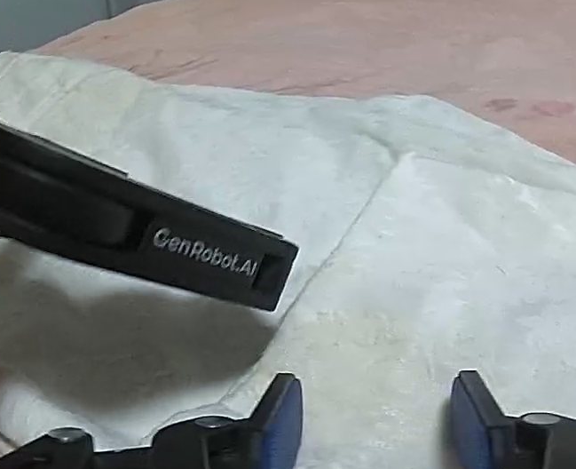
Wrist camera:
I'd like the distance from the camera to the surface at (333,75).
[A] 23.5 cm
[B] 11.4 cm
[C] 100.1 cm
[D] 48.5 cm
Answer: D
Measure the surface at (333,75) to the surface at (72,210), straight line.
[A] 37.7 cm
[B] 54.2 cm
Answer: A
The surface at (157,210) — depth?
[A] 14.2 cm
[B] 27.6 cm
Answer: A
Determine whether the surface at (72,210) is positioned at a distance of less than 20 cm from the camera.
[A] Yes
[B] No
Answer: A
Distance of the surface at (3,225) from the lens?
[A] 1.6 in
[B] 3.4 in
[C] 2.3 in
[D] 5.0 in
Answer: D
